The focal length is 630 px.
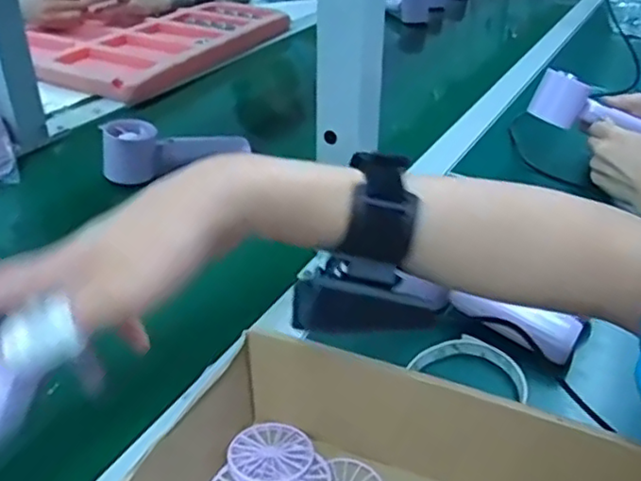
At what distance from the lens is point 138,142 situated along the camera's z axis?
689 millimetres

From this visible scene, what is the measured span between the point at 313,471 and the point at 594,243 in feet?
0.700

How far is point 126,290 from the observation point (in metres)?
0.292

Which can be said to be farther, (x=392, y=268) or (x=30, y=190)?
(x=30, y=190)

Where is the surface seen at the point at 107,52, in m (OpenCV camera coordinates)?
(-0.324, -0.292, 0.973)

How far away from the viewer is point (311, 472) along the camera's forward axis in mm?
399

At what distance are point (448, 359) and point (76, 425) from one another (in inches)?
10.13

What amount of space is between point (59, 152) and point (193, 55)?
25.8 centimetres

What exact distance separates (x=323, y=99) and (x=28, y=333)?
0.948ft

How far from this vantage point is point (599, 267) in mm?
328

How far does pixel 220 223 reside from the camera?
300 mm

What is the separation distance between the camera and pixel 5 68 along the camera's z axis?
710mm

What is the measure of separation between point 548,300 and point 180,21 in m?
0.976

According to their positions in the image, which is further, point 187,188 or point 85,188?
point 85,188

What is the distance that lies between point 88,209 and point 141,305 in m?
0.560

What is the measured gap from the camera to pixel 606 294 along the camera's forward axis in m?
0.334

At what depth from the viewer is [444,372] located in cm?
48.2

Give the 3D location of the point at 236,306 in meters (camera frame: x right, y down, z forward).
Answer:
(-0.052, 0.040, 0.418)

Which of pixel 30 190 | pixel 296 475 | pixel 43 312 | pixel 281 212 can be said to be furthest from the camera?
pixel 30 190

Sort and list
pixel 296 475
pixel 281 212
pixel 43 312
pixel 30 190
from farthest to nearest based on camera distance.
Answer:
pixel 30 190
pixel 296 475
pixel 281 212
pixel 43 312

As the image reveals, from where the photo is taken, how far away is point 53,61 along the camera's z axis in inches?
35.98

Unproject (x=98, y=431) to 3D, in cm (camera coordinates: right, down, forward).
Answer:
(-12.3, 10.5, 37.9)

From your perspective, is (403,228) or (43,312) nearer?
(43,312)
